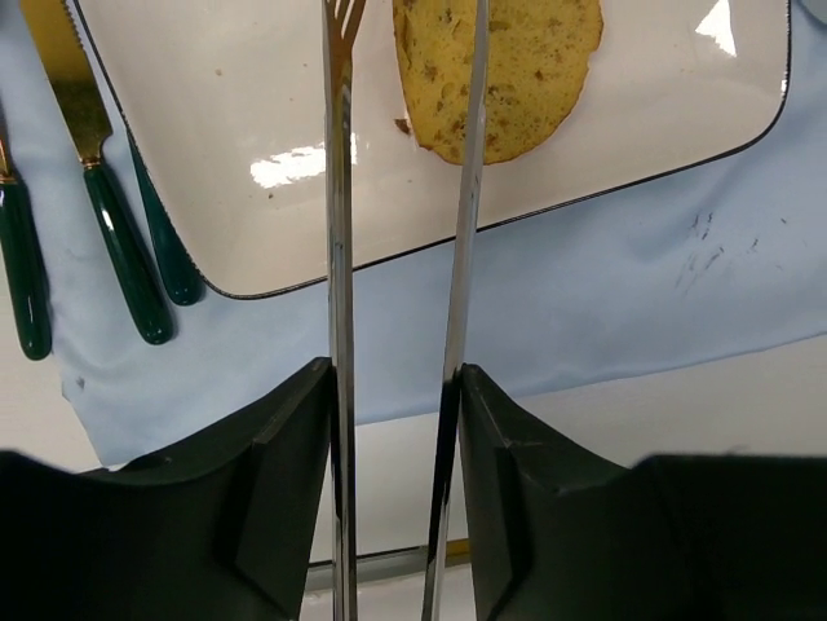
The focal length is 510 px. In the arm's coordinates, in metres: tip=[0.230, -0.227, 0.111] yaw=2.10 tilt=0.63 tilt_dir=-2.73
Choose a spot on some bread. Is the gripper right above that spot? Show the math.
Bread: pixel (544, 42)
Going straight down, the gripper lands at: (385, 300)
Error right in the picture ≈ 0.058 m
Error up in the picture ≈ 0.104 m
Picture right, in the arm's axes = (cos(yaw), sin(yaw)) = (cos(2.10), sin(2.10)) = (-0.505, 0.863)
Picture up, in the arm's axes = (-sin(yaw), cos(yaw)) = (-0.863, -0.505)
Move = error right · picture right + error up · picture up = 0.058 · (-0.505, 0.863) + 0.104 · (-0.863, -0.505) = (-0.119, -0.002) m
New position = tip + move = (0.230, -0.227) + (-0.119, -0.002) = (0.111, -0.229) m
Distance to move = √((-0.119)² + (-0.002)²) = 0.119 m
Lined up (within 0.02 m)? 0.119 ≥ 0.02, so no
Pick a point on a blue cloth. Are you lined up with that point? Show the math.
Blue cloth: pixel (693, 265)
Going straight down, the gripper lands at: (385, 300)
Error right in the picture ≈ 0.147 m
Error up in the picture ≈ 0.015 m
Picture right, in the arm's axes = (cos(yaw), sin(yaw)) = (cos(2.10), sin(2.10)) = (-0.505, 0.863)
Picture up, in the arm's axes = (-sin(yaw), cos(yaw)) = (-0.863, -0.505)
Move = error right · picture right + error up · picture up = 0.147 · (-0.505, 0.863) + 0.015 · (-0.863, -0.505) = (-0.087, 0.119) m
New position = tip + move = (0.230, -0.227) + (-0.087, 0.119) = (0.143, -0.108) m
Distance to move = √((-0.087)² + 0.119²) = 0.147 m
Lined up (within 0.02 m)? 0.147 ≥ 0.02, so no
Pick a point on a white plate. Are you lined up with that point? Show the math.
White plate: pixel (216, 78)
Going straight down, the gripper lands at: (385, 300)
Error right in the picture ≈ -0.066 m
Error up in the picture ≈ 0.094 m
Picture right, in the arm's axes = (cos(yaw), sin(yaw)) = (cos(2.10), sin(2.10)) = (-0.505, 0.863)
Picture up, in the arm's axes = (-sin(yaw), cos(yaw)) = (-0.863, -0.505)
Move = error right · picture right + error up · picture up = -0.066 · (-0.505, 0.863) + 0.094 · (-0.863, -0.505) = (-0.048, -0.104) m
New position = tip + move = (0.230, -0.227) + (-0.048, -0.104) = (0.182, -0.331) m
Distance to move = √((-0.048)² + (-0.104)²) = 0.115 m
Lined up (within 0.02 m)? 0.115 ≥ 0.02, so no
